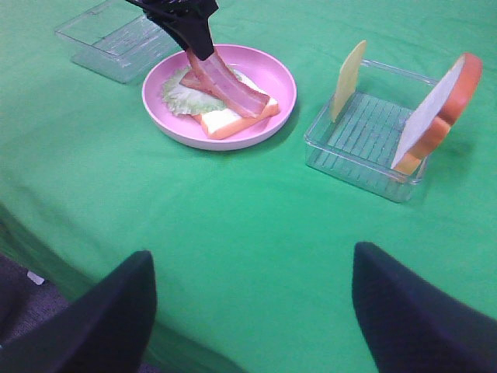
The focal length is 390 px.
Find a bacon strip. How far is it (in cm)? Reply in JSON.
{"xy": [218, 81], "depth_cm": 50.8}
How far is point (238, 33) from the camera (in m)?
0.666
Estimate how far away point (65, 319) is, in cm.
8.0
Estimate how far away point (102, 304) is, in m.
0.085
